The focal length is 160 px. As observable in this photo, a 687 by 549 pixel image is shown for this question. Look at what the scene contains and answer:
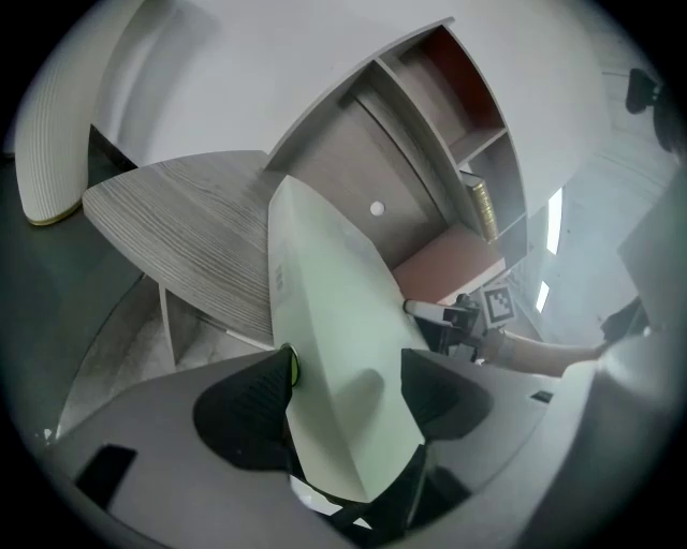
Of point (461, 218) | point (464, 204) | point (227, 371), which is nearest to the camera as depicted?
point (227, 371)

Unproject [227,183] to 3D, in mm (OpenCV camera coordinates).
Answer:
(-168, -128, 180)

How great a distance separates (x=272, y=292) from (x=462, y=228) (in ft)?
2.026

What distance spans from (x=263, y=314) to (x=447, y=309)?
0.798 feet

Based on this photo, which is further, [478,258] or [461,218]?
[461,218]

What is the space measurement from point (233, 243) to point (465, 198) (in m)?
0.532

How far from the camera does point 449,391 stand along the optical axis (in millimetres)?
47

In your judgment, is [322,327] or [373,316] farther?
[373,316]

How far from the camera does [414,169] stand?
417 millimetres

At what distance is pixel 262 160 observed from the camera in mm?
316

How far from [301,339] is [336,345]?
0.021 m

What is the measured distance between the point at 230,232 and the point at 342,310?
0.146m

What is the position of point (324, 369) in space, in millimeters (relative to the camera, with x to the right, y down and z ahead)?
(-10, 47, 72)

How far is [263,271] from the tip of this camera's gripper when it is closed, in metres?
0.120

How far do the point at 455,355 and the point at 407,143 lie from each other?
52.0cm

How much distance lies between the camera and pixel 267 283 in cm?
15.5

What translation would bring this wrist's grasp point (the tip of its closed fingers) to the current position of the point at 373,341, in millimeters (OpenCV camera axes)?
(11, -5, 0)

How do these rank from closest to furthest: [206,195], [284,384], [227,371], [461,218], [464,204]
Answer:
[227,371] < [284,384] < [206,195] < [464,204] < [461,218]

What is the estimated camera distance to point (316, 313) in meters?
0.092

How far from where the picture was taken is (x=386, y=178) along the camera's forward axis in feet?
1.448

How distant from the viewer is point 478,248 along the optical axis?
1.349 ft

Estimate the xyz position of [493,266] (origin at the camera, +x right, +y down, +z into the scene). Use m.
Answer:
(0.406, -0.021, 0.356)

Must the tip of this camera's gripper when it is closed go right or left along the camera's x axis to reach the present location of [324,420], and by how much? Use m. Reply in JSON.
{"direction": "left", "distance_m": 0.018}

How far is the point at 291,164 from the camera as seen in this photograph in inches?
15.56

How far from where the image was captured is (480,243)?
0.411 meters

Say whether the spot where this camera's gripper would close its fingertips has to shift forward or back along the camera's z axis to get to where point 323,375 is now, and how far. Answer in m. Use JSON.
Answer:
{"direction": "back", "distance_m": 0.039}

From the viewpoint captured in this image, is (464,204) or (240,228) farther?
(464,204)
